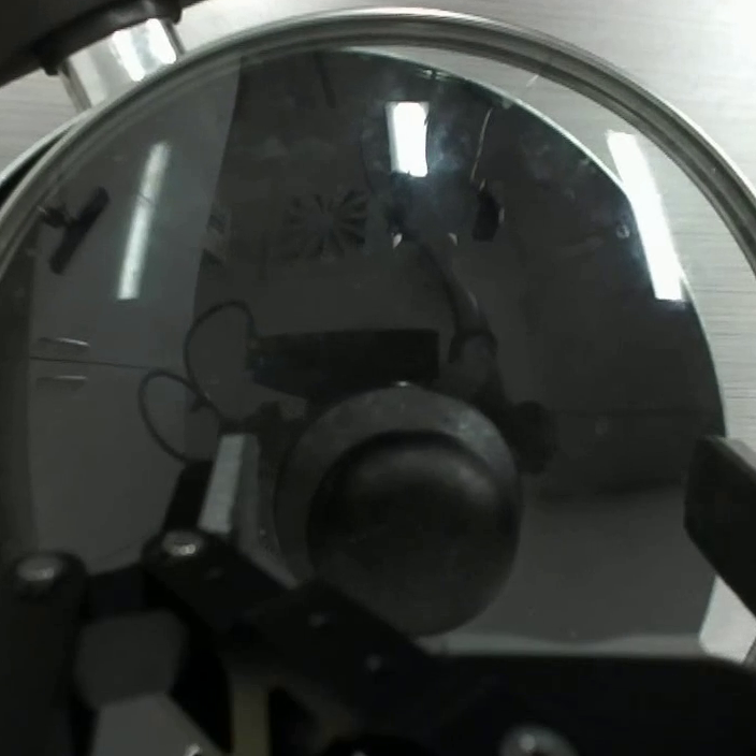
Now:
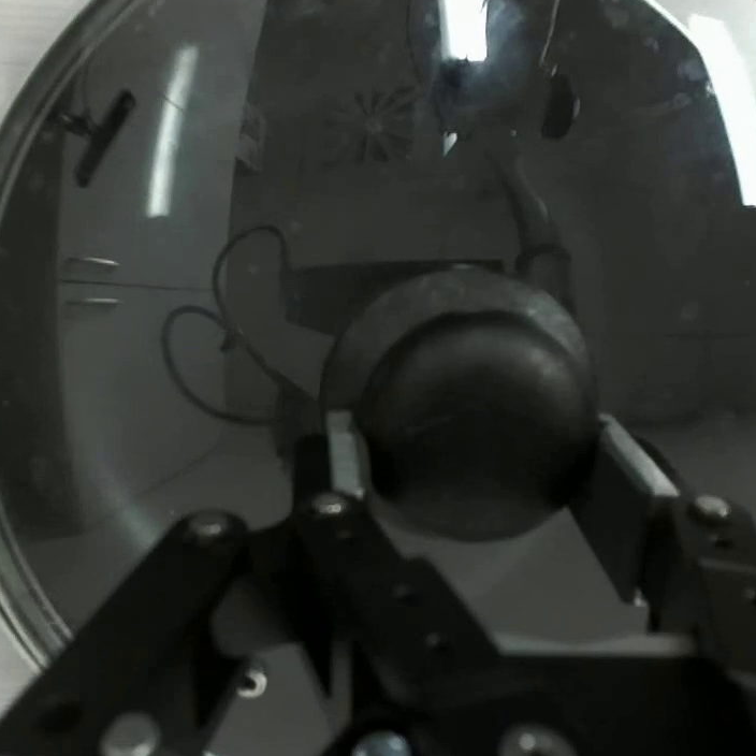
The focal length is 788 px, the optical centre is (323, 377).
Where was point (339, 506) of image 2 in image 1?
on the gripper
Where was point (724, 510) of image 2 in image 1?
on the gripper
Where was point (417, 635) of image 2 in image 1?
on the gripper
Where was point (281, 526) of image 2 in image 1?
on the gripper
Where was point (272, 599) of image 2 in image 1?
on the gripper
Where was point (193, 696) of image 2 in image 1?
on the gripper
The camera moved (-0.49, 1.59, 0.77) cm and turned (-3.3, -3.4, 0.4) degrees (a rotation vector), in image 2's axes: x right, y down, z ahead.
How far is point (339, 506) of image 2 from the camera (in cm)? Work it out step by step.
In image 1: it moves with the camera, so can't triangulate
Depth ≈ 12.5 cm
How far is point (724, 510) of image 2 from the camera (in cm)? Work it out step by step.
In image 1: it moves with the camera, so can't triangulate
Depth ≈ 12.6 cm
